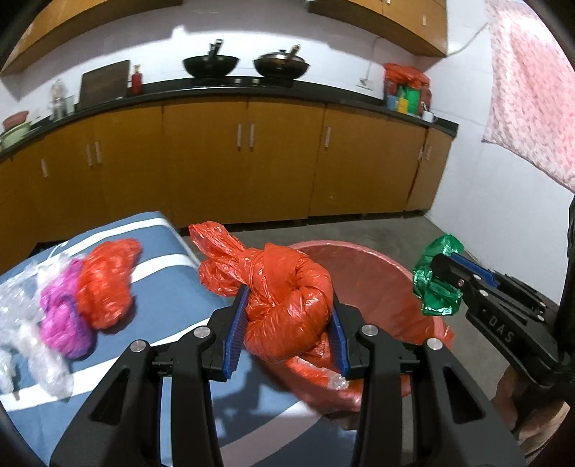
How far would I have to move to get from the orange bag @ 284,302 to the spot at 451,311 in a straight line (millimeters)? Tell me briefly.
Roughly 134 mm.

Give the 3D distance separating the spot at 157,257 and the spot at 290,52. [millimeters] Tell me briefly.
The distance is about 993 mm.

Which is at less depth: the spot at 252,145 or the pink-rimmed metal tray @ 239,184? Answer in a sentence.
I can't answer that: there isn't a pink-rimmed metal tray in the photo.

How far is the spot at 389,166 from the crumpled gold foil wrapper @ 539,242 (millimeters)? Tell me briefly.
I don't see a crumpled gold foil wrapper.

Which is the more distant of the spot at 325,150 and the spot at 153,118? Tell me briefly.
The spot at 325,150, I'd say.

